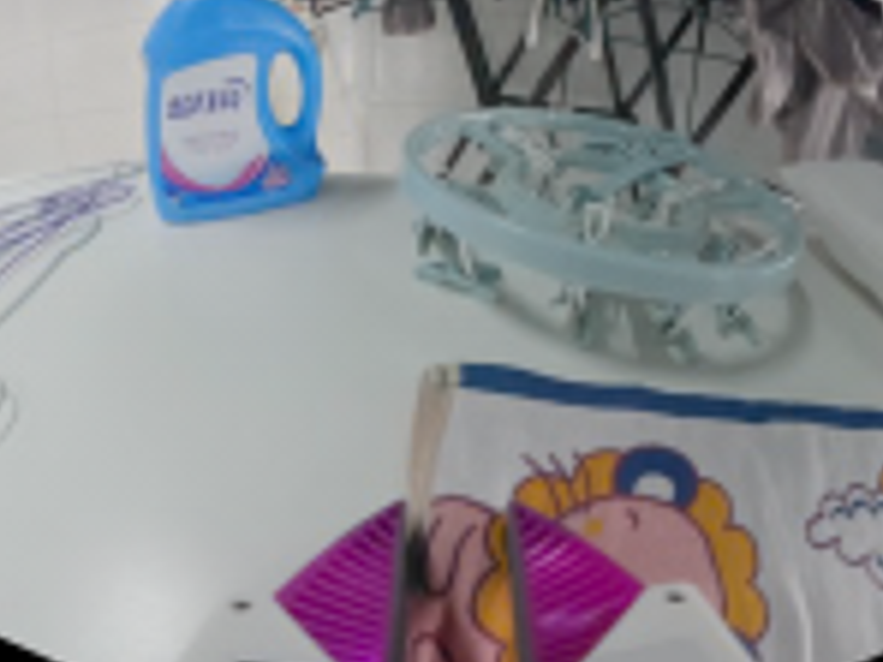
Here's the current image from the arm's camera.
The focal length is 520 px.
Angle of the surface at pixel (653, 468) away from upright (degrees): 88 deg
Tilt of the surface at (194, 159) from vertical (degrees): 3 deg
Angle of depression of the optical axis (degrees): 38 deg
